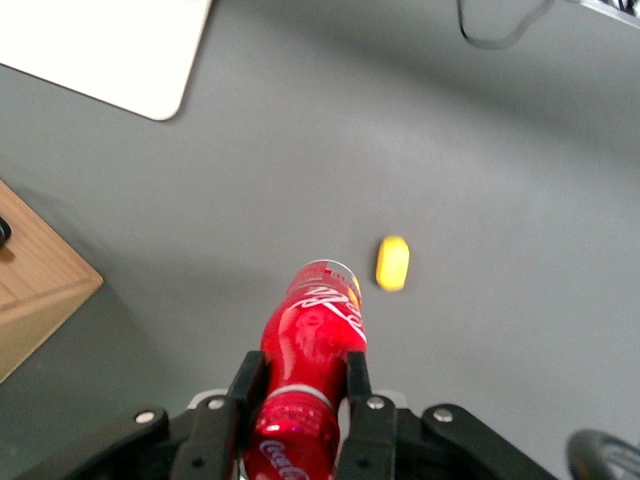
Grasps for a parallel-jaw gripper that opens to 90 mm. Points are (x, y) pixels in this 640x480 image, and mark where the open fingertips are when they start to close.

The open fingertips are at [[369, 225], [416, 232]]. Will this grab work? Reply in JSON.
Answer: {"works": false, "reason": "misses"}

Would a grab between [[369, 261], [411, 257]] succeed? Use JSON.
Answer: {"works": true}

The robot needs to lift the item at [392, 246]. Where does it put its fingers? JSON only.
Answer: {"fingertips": [[370, 259], [410, 263]]}

